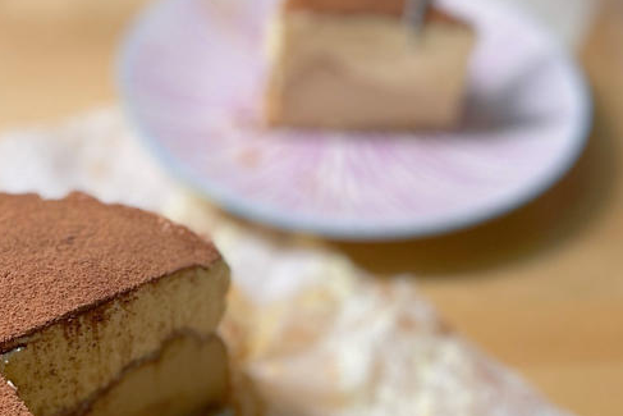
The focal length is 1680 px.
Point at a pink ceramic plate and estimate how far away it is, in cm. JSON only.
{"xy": [343, 169], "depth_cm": 65.6}
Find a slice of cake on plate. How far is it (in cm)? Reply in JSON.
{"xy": [362, 53], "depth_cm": 65.9}
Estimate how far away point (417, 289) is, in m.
0.62
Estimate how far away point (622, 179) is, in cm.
67.5
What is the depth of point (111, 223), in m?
0.55
